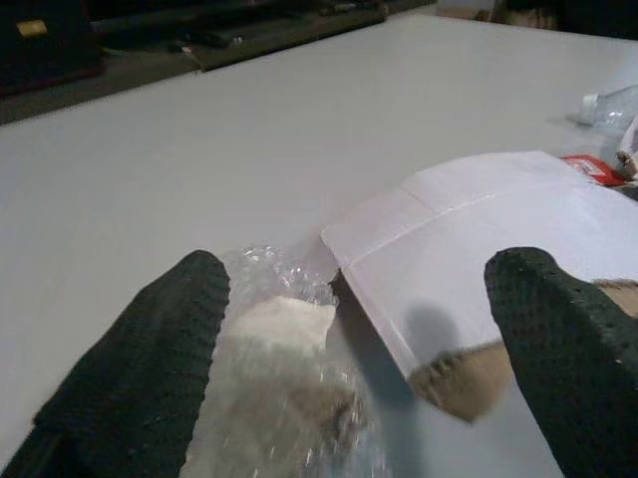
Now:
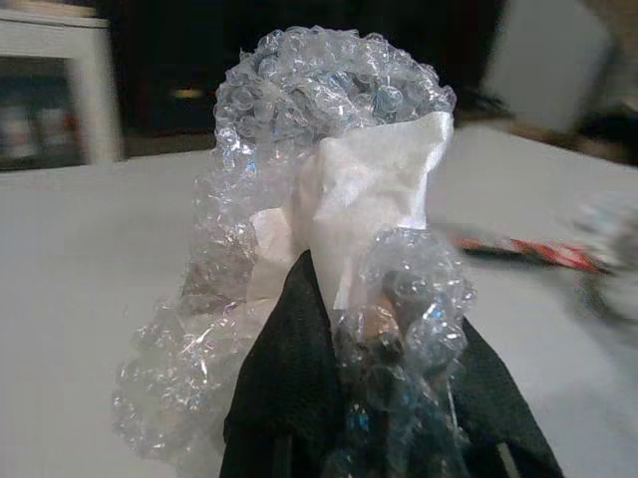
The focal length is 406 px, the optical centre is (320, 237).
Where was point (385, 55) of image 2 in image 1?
moved
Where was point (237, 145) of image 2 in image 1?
moved
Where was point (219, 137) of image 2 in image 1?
moved
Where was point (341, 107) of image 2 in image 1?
moved
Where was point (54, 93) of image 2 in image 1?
out of view
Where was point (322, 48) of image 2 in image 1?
moved
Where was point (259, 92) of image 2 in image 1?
moved
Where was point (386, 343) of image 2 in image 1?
moved
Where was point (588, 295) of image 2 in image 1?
out of view
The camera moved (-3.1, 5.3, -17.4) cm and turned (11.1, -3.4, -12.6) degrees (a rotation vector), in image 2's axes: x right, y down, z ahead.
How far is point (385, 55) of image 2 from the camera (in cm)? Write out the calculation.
In image 1: it moved, so can't triangulate
Depth by eye ≈ 11.6 cm
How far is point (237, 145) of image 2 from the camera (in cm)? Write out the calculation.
In image 1: it moved, so can't triangulate
Depth by eye ≈ 12.9 cm
